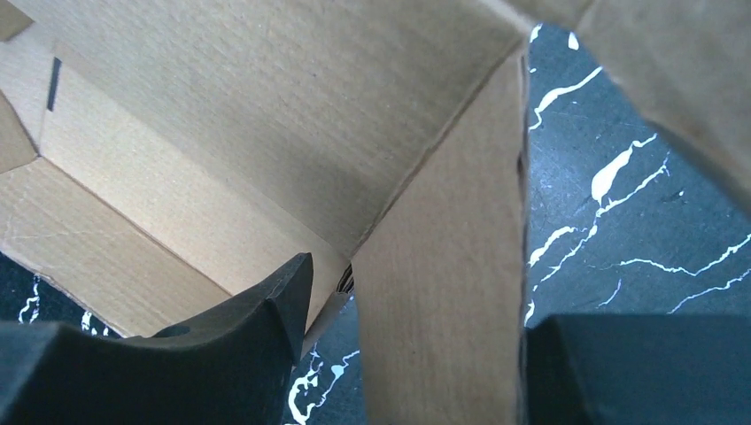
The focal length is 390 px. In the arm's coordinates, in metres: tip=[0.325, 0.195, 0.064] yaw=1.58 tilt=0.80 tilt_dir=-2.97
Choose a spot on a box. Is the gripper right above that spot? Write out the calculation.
Box: at (170, 214)
Where the gripper would land: (373, 245)
Offset right in the picture ~ -0.107 m
Offset up in the picture ~ 0.015 m
Picture right, in the arm's axes = (cos(yaw), sin(yaw)) = (cos(1.58), sin(1.58)) = (-0.009, 1.000)
Picture up, in the arm's axes = (-sin(yaw), cos(yaw)) = (-1.000, -0.009)
Move = offset right * picture right + offset up * picture up = -0.107 * (-0.009, 1.000) + 0.015 * (-1.000, -0.009) = (-0.014, -0.107) m
New position = tip + move = (0.325, 0.195) + (-0.014, -0.107) = (0.311, 0.088) m
Distance to move = sqrt((-0.014)**2 + (-0.107)**2) = 0.108 m
Lined up (within 0.02 m)? 0.108 >= 0.02, so no
